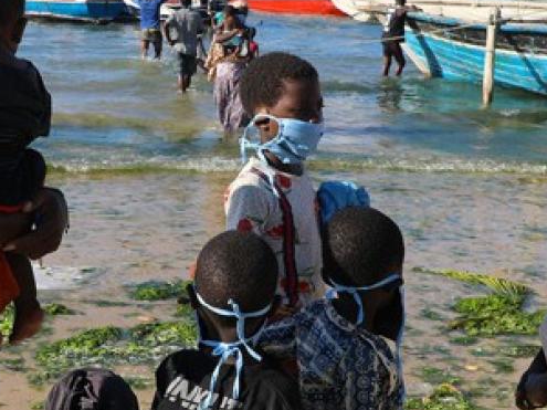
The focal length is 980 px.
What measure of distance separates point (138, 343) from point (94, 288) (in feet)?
3.68

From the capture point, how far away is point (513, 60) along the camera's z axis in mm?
18531

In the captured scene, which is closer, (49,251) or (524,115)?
(49,251)

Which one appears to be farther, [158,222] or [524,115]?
[524,115]

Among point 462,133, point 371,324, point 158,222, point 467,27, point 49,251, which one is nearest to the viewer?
point 49,251

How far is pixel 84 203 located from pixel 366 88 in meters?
12.3

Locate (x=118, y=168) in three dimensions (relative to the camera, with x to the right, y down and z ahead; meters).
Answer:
(-1.75, -0.41, 11.09)

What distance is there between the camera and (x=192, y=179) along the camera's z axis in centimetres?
1055

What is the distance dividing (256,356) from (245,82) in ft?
4.08

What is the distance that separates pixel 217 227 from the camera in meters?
8.40

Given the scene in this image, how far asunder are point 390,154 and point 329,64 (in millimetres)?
13351

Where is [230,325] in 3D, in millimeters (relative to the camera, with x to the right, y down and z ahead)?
(-108, 300, 2455)

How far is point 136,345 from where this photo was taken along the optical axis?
17.4 ft

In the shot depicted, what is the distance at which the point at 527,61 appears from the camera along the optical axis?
18159 mm

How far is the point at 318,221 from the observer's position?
10.3ft

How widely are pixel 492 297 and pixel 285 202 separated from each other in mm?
3501

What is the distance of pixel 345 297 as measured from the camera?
2.57 meters

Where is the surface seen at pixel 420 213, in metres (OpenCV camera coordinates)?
(1.35, 0.08, 9.02)

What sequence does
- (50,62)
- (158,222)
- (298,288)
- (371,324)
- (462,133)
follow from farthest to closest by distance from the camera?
(50,62), (462,133), (158,222), (298,288), (371,324)

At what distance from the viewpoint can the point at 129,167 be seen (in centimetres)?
1115

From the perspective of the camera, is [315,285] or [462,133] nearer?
[315,285]

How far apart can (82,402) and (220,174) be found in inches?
346

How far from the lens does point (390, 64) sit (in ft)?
78.5
